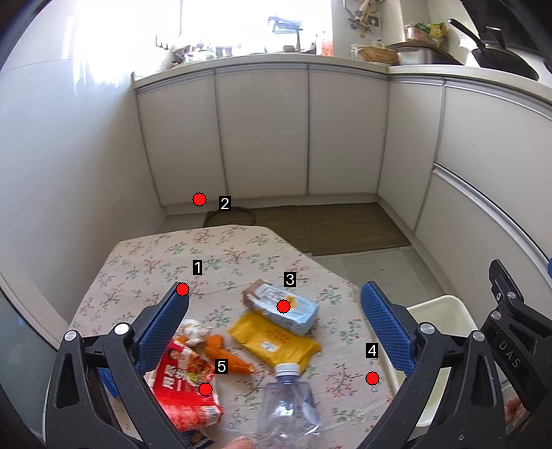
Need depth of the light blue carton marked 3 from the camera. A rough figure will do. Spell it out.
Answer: thirteen inches
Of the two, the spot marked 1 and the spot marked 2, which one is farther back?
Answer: the spot marked 2
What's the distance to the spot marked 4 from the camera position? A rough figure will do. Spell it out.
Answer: nine inches
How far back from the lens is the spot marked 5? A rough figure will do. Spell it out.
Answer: eight inches
